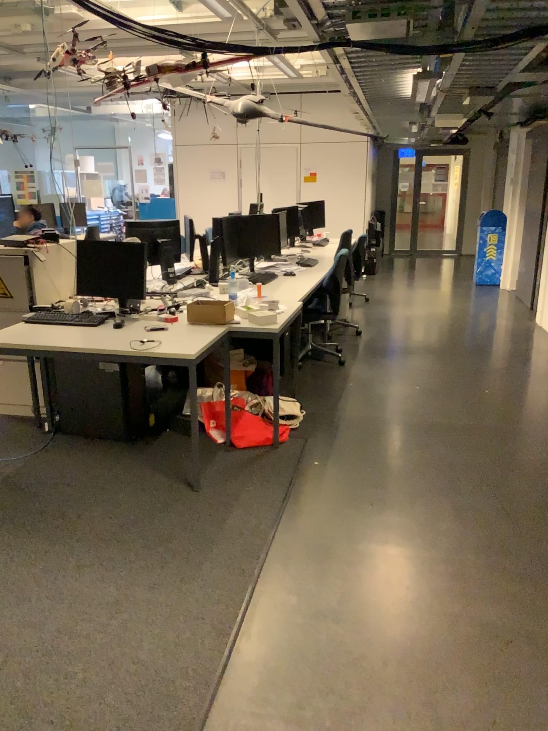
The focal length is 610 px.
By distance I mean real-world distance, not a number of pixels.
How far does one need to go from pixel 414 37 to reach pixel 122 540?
8.66ft

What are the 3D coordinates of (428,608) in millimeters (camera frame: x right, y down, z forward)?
(566, 914, 2223)

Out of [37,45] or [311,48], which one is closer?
[311,48]

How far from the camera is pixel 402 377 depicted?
4.87 metres

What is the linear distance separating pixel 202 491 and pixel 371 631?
4.04ft

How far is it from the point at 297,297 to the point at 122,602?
8.42ft

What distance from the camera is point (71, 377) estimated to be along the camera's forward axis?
12.1ft

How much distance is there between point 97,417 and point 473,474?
2193 mm

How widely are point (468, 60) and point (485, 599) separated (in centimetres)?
273

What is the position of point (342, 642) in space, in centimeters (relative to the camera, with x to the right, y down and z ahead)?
(24, 97, 207)

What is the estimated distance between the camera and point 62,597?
2293 millimetres

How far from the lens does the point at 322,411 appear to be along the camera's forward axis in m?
4.18

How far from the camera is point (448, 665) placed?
1.97m

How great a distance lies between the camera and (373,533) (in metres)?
2.70

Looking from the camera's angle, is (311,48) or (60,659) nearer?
(60,659)

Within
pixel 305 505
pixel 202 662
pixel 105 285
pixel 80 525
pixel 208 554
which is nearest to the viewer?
pixel 202 662

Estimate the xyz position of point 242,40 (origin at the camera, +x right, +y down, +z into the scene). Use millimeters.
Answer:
(-148, -1558, 2992)

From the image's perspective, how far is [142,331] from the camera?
3.28 metres

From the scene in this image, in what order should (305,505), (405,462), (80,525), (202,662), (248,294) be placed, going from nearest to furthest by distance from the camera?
(202,662)
(80,525)
(305,505)
(405,462)
(248,294)

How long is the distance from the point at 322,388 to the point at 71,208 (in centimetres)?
224

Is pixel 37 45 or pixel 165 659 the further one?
pixel 37 45

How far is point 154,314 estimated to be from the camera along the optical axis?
3.69 metres

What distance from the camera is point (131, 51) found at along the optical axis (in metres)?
3.36
